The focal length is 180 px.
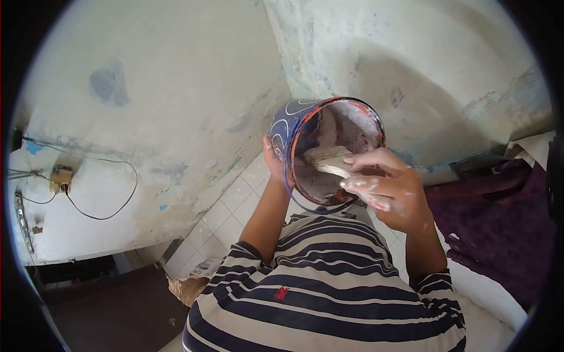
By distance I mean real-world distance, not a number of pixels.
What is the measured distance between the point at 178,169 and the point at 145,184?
0.740 feet

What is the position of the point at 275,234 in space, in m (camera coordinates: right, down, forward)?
(-0.024, 0.125, 0.418)

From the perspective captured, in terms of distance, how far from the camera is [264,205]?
0.409m

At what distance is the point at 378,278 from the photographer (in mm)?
217

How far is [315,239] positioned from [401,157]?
577mm

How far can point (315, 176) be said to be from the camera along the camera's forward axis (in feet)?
1.160

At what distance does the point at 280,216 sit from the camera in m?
0.420

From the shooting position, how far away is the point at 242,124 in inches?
42.37

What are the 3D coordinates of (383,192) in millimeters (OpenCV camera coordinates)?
(103, 11, 170)

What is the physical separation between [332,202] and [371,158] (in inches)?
3.90

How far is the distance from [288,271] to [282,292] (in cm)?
5.4

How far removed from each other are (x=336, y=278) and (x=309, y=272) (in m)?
0.047

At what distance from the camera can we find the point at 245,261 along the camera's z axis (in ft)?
1.129

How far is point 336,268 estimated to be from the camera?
265mm

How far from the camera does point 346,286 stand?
21.2cm

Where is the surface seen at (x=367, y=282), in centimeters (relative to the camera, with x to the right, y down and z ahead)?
(12.0, 14.6, 21.3)

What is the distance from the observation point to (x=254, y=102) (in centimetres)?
97.4

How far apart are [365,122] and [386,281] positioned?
25.3 centimetres
